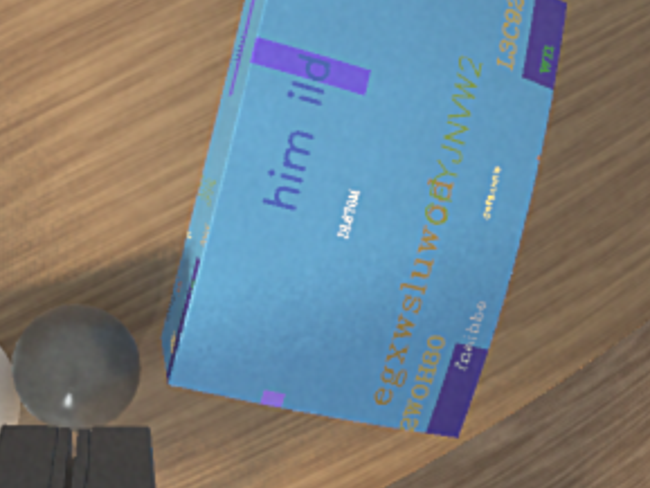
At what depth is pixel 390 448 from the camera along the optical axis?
1.171 ft

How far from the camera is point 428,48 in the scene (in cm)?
26.0

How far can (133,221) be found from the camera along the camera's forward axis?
0.304 m

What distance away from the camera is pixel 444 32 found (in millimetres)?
261
